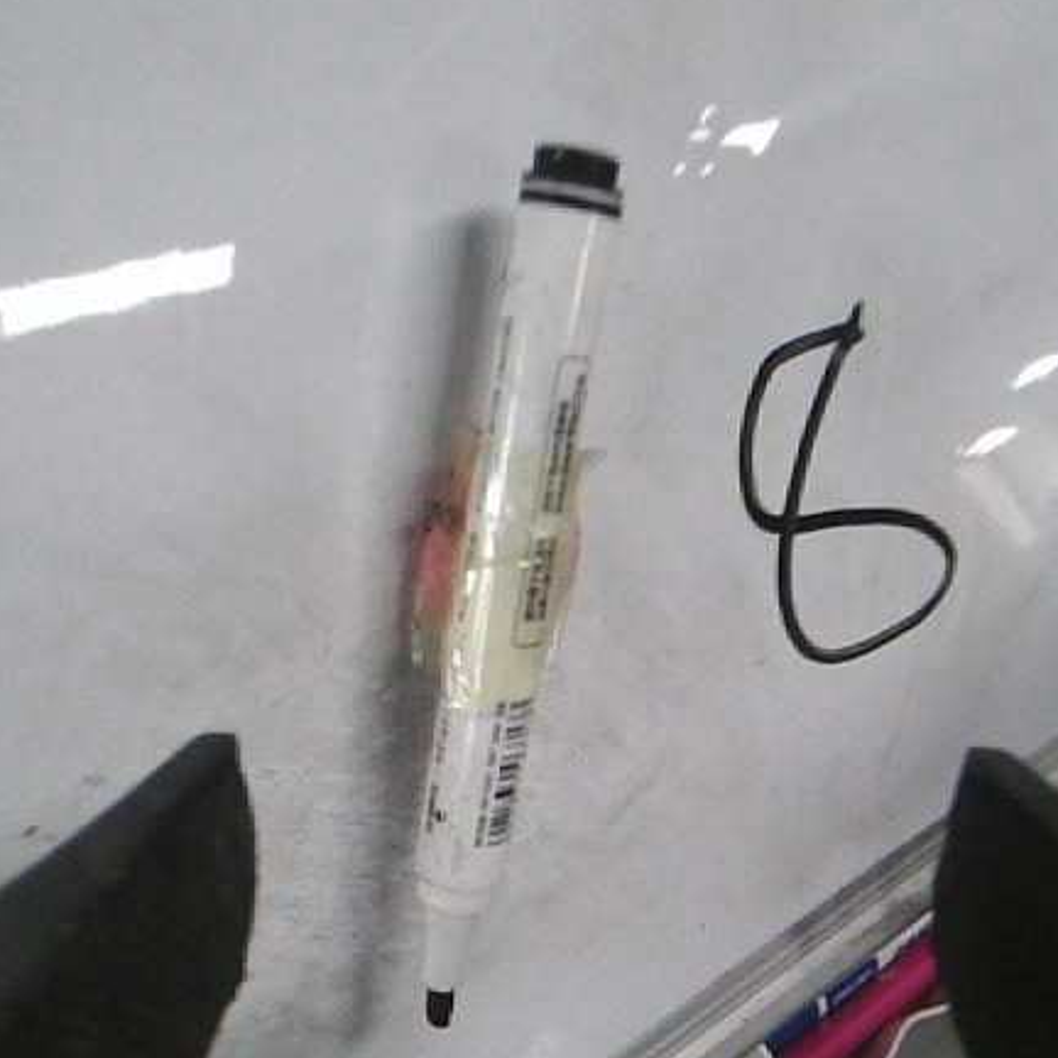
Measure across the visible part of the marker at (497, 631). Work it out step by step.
True size ≈ 14.3 cm
Edges: (446, 1025), (561, 146)
Size in pixels = √((561 − 446)² + (1025 − 146)²) = 886 px
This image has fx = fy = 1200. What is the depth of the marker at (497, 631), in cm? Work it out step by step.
Depth = focal length × true size / size in pixels = 1200 × 14.3 / 886 = 19.4 cm
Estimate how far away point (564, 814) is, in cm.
23.1
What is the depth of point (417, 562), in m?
0.20
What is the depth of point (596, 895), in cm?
24.0
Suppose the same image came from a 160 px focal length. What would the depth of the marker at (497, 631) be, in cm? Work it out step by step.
Depth = focal length × true size / size in pixels = 160 × 14.3 / 886 = 2.6 cm
